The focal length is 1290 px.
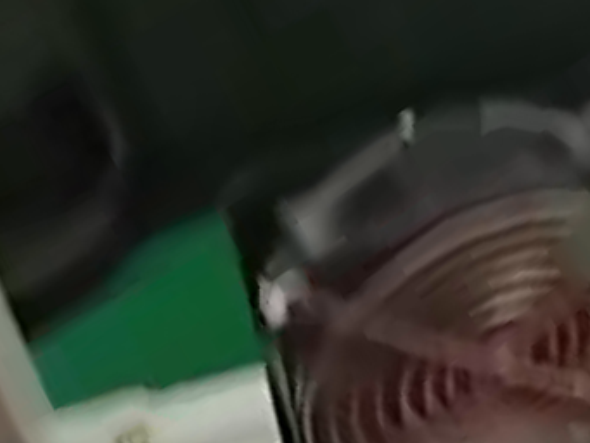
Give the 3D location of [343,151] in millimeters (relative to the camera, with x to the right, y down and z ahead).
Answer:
(40, -57, 1053)

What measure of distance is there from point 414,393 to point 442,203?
60mm

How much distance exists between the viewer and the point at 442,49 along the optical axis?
978mm

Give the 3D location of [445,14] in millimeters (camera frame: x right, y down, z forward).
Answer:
(113, -155, 965)

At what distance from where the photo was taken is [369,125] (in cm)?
103.5

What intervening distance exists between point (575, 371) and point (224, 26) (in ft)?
2.299

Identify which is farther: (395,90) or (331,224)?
(395,90)

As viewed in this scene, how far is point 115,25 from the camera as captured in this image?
1056 mm

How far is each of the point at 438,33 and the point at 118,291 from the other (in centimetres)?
49.5

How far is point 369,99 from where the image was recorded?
1.020 m

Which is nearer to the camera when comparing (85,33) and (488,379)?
(488,379)

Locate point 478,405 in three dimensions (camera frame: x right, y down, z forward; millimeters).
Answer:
(52, 53, 367)

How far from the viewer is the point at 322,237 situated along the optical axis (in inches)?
13.60

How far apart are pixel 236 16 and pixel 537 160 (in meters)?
0.708

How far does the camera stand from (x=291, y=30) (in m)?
1.018

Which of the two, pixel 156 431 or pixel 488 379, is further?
pixel 156 431

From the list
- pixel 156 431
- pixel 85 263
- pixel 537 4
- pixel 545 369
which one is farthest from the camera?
pixel 537 4

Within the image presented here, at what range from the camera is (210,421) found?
0.434 m

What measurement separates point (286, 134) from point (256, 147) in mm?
27

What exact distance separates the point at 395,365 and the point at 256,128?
0.728 metres

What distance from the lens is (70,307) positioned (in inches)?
21.33

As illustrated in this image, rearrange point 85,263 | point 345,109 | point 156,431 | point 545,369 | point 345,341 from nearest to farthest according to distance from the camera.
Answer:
1. point 345,341
2. point 545,369
3. point 156,431
4. point 85,263
5. point 345,109

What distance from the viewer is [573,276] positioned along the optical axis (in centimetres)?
35.0
